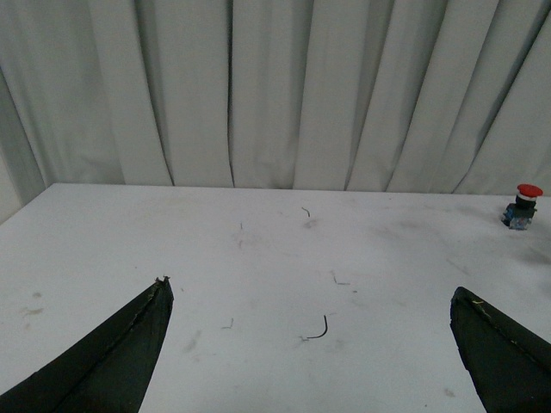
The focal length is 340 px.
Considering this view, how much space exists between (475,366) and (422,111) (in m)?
0.574

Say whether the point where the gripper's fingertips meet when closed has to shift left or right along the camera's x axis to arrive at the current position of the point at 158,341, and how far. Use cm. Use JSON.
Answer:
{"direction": "left", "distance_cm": 4.1}

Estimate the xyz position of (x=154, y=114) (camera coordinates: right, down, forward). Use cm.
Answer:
(-21.3, -16.9, 59.9)

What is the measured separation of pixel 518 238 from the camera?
23.09 inches

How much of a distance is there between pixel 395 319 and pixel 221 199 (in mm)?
383

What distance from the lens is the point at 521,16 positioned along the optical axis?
1.637ft

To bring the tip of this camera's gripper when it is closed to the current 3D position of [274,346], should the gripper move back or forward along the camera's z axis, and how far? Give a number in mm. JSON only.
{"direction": "forward", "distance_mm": 281}

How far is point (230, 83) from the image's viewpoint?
57.0cm

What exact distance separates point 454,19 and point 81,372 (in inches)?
23.90

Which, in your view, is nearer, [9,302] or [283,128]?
[9,302]

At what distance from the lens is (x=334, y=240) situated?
0.561 meters

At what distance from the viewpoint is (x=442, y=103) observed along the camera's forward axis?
0.573 m

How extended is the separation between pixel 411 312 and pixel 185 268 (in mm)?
310

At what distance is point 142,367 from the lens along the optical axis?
8.4 centimetres

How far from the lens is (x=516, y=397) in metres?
0.076

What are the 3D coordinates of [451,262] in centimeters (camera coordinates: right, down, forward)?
(26.9, 7.9, 52.3)

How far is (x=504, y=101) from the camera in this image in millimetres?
589

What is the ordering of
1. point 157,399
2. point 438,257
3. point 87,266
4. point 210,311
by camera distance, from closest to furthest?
point 157,399
point 210,311
point 87,266
point 438,257

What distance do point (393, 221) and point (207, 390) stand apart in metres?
0.427

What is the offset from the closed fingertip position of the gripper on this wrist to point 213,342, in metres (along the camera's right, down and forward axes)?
(-0.079, 0.125, 0.282)

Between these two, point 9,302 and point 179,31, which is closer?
point 9,302

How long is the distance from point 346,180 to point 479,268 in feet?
0.940

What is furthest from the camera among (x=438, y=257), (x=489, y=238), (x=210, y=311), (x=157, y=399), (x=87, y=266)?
(x=489, y=238)

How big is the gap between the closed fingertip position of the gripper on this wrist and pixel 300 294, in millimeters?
364

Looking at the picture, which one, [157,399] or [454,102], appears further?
[454,102]

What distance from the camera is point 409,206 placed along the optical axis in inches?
26.33

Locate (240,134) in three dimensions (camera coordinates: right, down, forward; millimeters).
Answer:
(-64, -138, 619)
